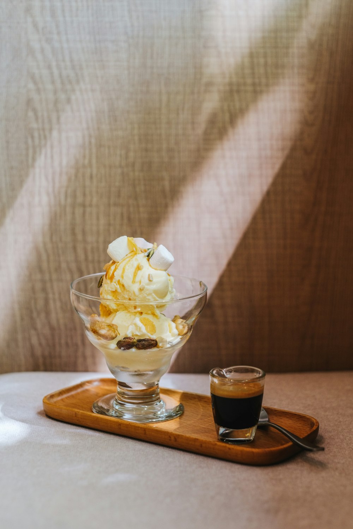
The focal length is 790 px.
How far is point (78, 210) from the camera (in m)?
0.83
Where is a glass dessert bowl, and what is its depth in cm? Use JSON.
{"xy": [137, 342], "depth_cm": 67.9}
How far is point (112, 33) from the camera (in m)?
0.81
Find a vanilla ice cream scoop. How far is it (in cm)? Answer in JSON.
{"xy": [137, 291], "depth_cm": 68.8}
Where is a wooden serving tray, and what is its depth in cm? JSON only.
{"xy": [182, 427], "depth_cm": 67.7}
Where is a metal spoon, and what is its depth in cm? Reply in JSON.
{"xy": [287, 433], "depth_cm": 63.5}
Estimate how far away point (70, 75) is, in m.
0.82
